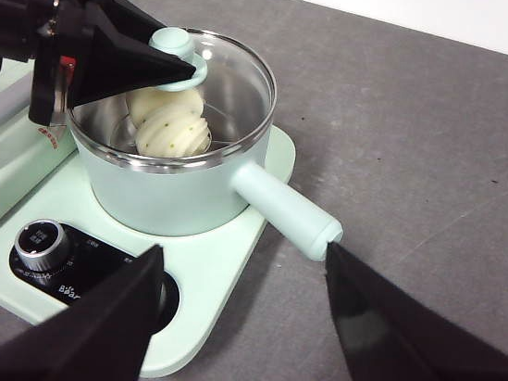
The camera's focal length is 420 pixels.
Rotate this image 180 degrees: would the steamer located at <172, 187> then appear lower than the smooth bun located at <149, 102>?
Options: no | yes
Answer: no
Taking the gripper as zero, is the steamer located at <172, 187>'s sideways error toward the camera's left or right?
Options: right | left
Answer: left
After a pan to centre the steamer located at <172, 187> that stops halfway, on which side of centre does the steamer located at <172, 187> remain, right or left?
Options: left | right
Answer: left
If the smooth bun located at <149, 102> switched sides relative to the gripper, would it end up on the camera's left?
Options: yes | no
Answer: no
